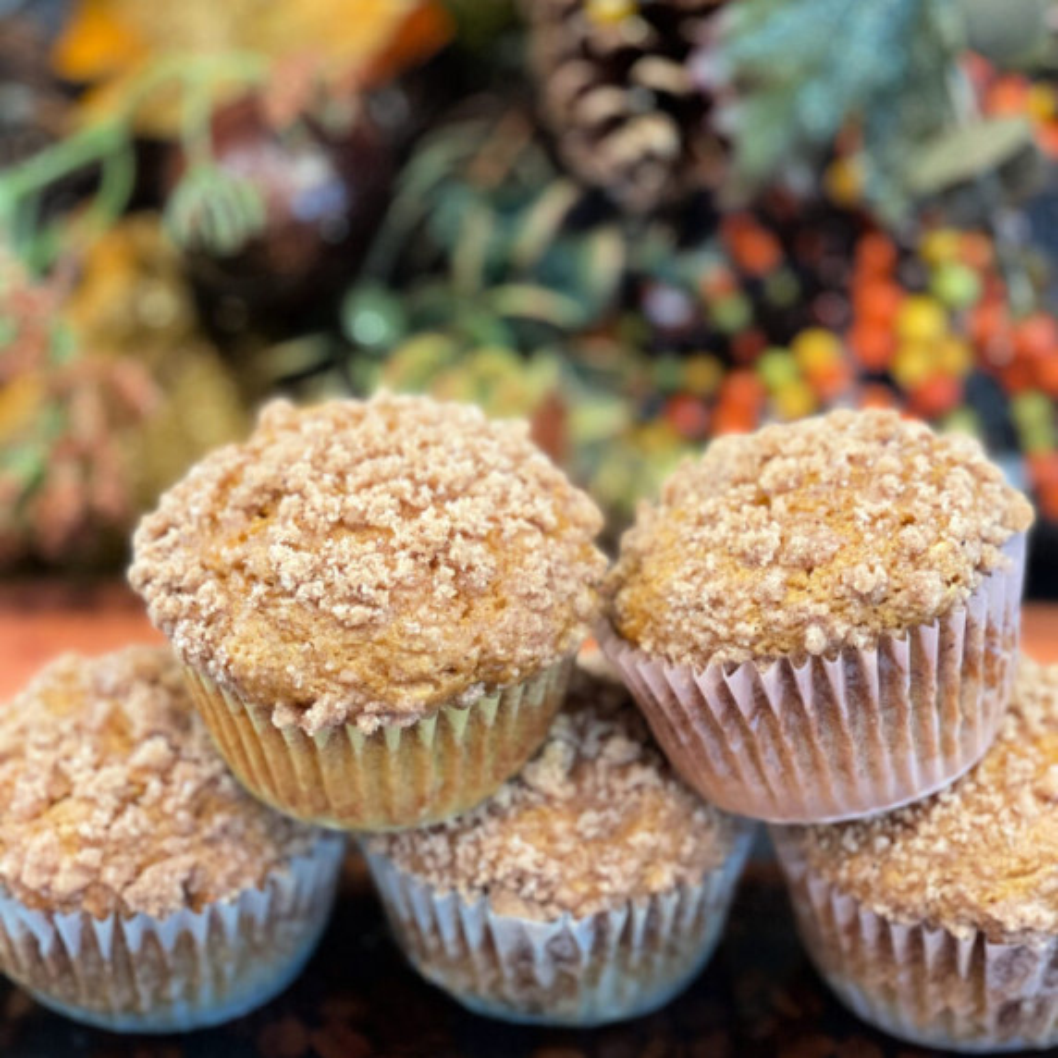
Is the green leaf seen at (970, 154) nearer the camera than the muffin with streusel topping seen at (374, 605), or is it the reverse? muffin with streusel topping
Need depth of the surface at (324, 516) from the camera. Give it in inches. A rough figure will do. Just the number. 12
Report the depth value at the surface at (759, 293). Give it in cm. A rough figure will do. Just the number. 52
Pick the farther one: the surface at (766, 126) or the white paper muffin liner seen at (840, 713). surface at (766, 126)
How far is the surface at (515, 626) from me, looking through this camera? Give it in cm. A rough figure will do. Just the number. 30
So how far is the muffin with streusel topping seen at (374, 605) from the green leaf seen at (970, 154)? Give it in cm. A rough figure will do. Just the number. 24
